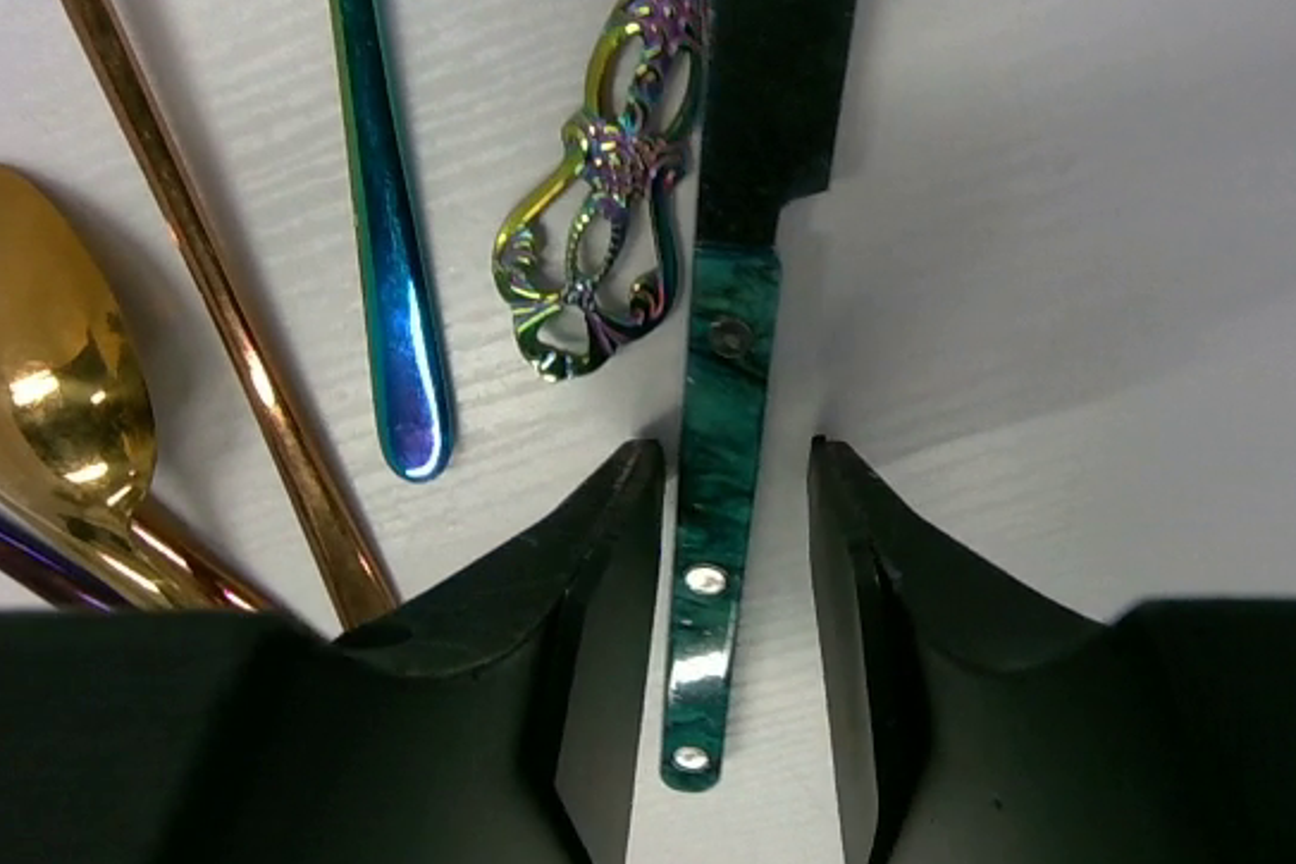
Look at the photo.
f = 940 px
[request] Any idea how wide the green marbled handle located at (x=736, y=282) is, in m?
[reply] 0.011 m
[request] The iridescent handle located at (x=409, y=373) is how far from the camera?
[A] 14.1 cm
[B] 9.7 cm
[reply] A
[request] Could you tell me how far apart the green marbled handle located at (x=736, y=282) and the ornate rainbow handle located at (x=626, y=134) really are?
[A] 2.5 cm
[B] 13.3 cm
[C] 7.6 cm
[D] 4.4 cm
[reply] A
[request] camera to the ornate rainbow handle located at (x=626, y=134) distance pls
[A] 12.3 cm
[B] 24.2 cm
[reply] A
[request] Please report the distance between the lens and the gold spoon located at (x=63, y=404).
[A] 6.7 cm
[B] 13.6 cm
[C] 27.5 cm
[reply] B
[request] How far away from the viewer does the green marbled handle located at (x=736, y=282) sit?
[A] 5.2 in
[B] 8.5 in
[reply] A
